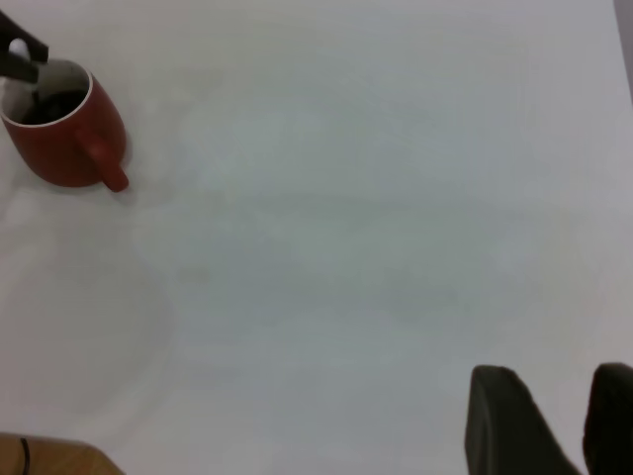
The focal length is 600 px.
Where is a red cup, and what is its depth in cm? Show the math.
Position in the image: (75, 150)
Edge pixels: (23, 156), (115, 110)
Apparent size = √((115 − 23)² + (156 − 110)²) = 103 px
Actual size ≈ 9.0 cm
Distance = focal length × actual size ÷ apparent size = 600 × 9.0 ÷ 103 = 52.4 cm
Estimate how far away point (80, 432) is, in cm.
45.9
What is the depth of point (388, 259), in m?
0.530
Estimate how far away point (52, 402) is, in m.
0.470
